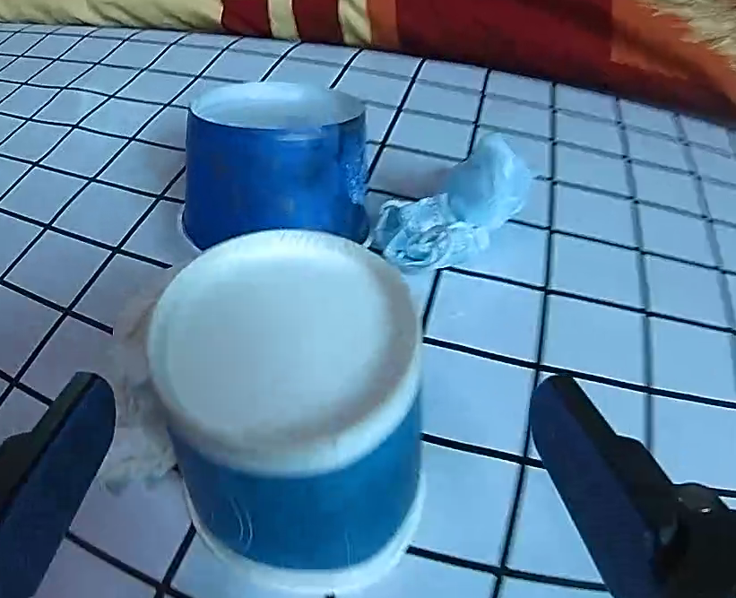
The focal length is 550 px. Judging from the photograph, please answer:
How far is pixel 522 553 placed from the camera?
0.151 meters

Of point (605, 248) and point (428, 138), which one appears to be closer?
point (605, 248)

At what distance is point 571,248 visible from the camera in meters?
0.237

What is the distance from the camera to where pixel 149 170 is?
0.865 ft

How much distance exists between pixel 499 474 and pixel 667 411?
7.1 cm

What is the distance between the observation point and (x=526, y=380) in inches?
7.56

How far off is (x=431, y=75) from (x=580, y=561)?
29.6cm

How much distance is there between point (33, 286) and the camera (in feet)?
0.687

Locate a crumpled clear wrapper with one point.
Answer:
(459,200)

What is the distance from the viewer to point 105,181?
25.7cm

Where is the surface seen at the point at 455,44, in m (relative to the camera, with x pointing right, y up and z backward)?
(0.064, 0.175, -0.351)

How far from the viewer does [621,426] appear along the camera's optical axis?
17.8 centimetres

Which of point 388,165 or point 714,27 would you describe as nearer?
point 388,165

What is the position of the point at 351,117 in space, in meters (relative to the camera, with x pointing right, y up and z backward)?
(-0.006, 0.067, -0.198)

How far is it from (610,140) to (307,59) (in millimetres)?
204

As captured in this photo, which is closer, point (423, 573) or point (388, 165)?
point (423, 573)

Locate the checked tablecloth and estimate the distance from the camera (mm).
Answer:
(629, 325), 208 mm

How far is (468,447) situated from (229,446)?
0.104m

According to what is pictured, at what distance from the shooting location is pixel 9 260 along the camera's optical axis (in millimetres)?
218
